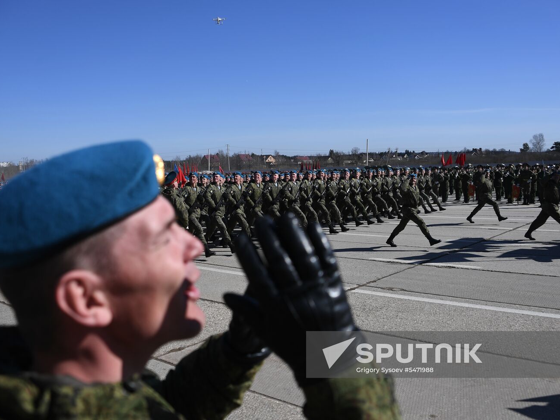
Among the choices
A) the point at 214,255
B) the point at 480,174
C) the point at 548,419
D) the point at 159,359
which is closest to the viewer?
the point at 548,419

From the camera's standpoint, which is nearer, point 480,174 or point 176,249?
point 176,249

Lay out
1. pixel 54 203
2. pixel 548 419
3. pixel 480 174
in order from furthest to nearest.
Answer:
pixel 480 174, pixel 548 419, pixel 54 203

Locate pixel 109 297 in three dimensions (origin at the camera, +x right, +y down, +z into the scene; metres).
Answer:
(-0.32, 0.16, 0.87)

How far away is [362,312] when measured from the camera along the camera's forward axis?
5.75 m

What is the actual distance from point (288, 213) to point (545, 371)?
4.01 meters

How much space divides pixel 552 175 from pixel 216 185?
8384mm

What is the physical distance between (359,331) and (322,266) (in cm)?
17

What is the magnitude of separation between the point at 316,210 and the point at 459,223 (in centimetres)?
451

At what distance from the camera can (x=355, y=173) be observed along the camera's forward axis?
17380 mm

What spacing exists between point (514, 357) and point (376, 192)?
13.3m

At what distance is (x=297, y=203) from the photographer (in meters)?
13.8

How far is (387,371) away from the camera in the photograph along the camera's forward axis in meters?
4.09

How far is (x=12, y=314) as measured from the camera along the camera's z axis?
5873mm

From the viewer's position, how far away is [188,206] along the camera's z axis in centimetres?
1180

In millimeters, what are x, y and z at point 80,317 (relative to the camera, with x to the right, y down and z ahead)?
(-358, 192, 840)

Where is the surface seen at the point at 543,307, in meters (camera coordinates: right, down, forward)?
(3.31, 1.22, 5.84)

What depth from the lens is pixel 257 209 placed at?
1277cm

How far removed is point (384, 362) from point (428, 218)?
517 inches

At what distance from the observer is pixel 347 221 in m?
17.2

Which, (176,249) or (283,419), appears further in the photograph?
(283,419)

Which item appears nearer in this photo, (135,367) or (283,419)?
(135,367)

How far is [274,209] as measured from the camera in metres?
13.1
